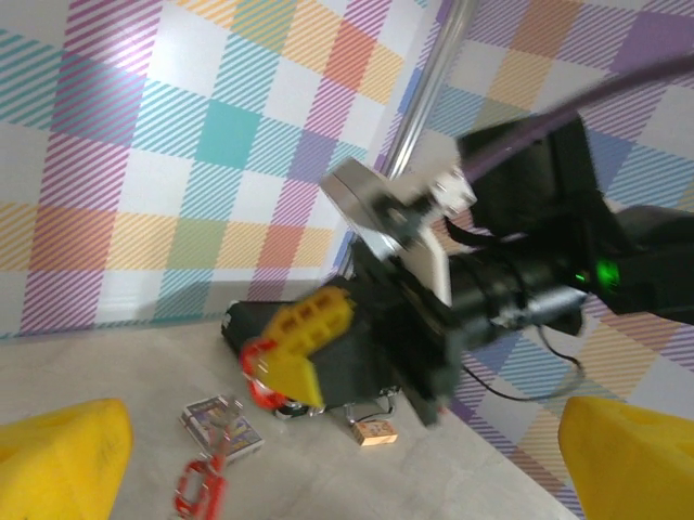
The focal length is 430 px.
Prompt: The surface at (245,106) — depth? Reply in plain English.
Response: Along the camera's viewing axis, the surface at (245,106) is 61.5 centimetres out.

Prompt: The small picture card at (203,414) — depth? Reply in plain English.
Response: Along the camera's viewing axis, the small picture card at (203,414) is 49.6 centimetres out.

Prompt: The surface at (133,343) — depth? Reply in plain English.
Response: Along the camera's viewing axis, the surface at (133,343) is 58.7 centimetres out.

